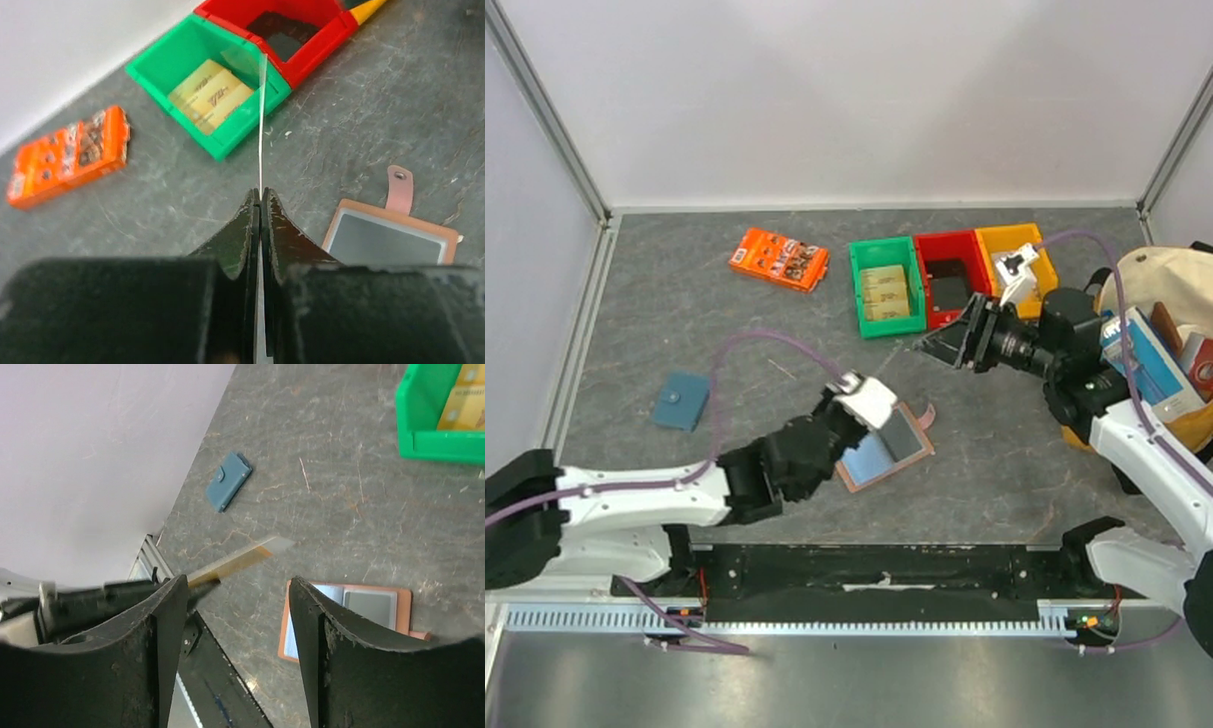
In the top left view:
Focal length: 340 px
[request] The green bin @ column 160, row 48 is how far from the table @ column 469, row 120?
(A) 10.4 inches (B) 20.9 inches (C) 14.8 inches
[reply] (C) 14.8 inches
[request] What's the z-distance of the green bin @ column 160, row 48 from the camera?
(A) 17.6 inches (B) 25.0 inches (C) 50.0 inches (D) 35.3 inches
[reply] (A) 17.6 inches
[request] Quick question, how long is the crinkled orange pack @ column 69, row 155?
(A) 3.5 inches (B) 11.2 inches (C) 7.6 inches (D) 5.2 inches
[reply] (C) 7.6 inches
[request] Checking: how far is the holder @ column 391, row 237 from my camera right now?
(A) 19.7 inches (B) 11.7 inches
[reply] (B) 11.7 inches
